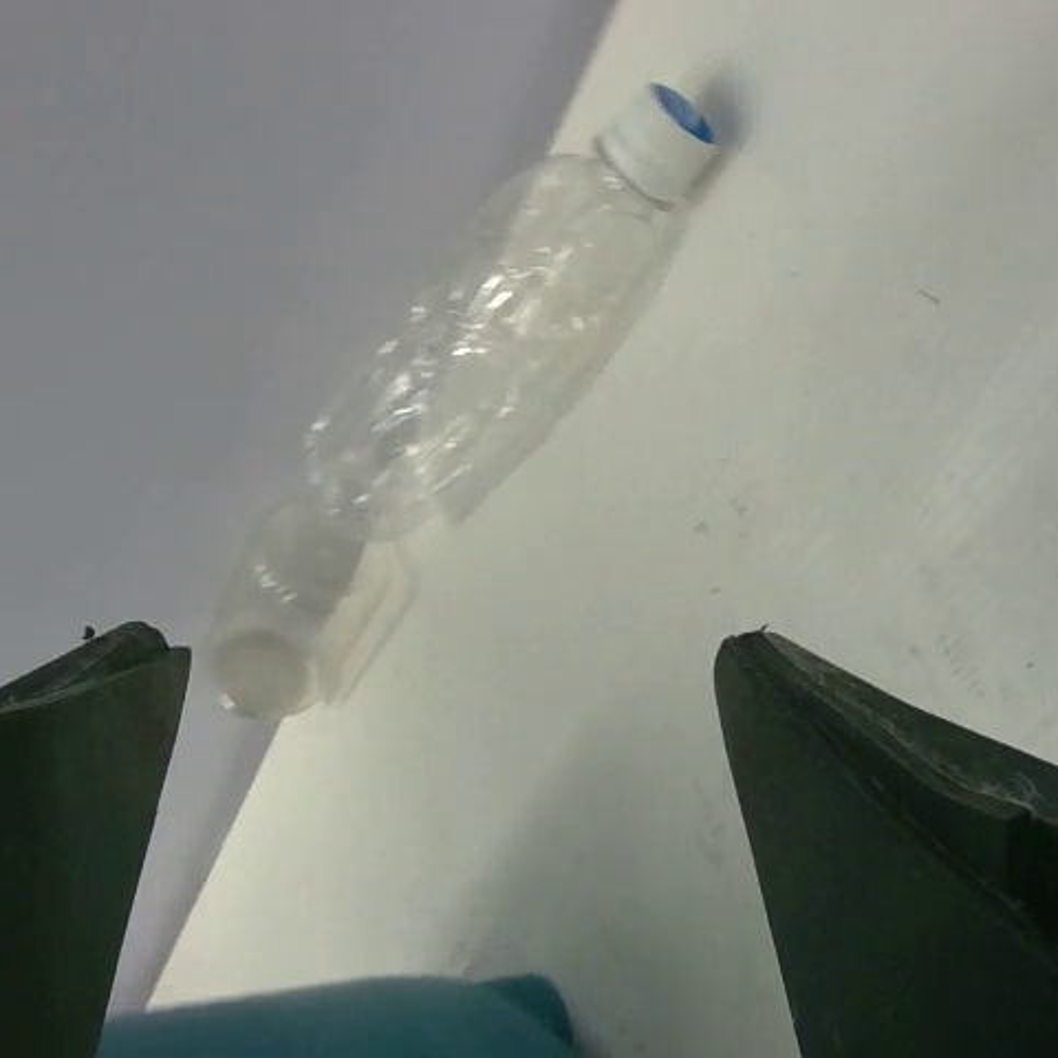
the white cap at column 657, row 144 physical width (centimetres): 2.8
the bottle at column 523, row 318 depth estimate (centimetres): 37.2
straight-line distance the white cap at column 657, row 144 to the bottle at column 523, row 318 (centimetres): 9.6
